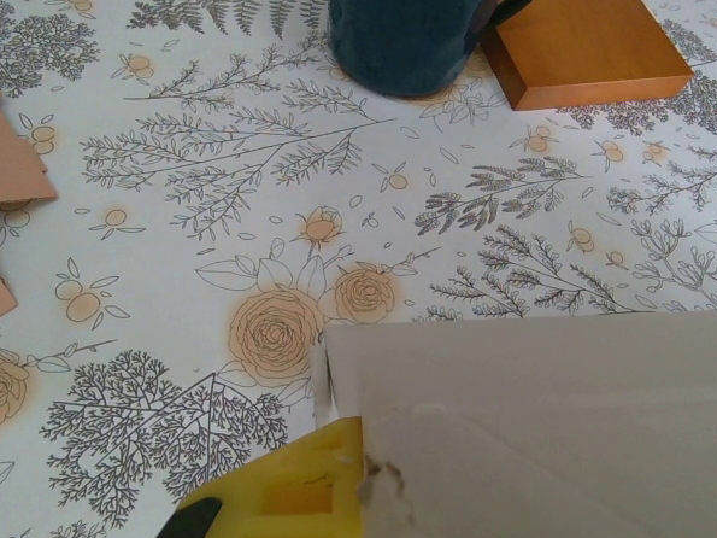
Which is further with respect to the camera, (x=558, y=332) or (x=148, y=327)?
(x=558, y=332)

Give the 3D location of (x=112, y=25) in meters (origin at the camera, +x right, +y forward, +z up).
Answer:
(-0.134, 0.255, 0.133)

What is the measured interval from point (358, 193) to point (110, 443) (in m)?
0.148

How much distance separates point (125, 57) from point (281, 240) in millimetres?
136

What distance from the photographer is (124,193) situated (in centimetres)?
21.2

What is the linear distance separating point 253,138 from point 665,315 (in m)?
0.222

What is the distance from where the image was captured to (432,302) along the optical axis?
0.695ft

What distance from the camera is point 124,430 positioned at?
17.1cm

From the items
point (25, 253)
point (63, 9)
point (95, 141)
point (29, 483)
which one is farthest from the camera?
point (63, 9)

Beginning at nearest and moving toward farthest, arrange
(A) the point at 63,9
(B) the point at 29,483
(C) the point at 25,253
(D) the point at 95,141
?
(B) the point at 29,483, (C) the point at 25,253, (D) the point at 95,141, (A) the point at 63,9

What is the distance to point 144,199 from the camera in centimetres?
21.2

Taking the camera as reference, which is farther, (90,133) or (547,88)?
(547,88)

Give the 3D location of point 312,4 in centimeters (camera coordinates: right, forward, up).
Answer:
(-2.8, 28.7, 16.2)

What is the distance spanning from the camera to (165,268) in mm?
200

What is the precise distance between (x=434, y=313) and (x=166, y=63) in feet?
0.628

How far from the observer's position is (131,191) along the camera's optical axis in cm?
21.3

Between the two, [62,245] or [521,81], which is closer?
[62,245]

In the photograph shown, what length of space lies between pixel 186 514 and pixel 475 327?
0.542 ft

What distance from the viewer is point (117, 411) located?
173 millimetres

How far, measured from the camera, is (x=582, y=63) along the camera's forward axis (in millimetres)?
275

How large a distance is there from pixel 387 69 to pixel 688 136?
19.6 cm

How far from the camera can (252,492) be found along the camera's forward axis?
7.0 centimetres

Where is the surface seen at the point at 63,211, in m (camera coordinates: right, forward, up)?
(-0.129, 0.204, 0.025)
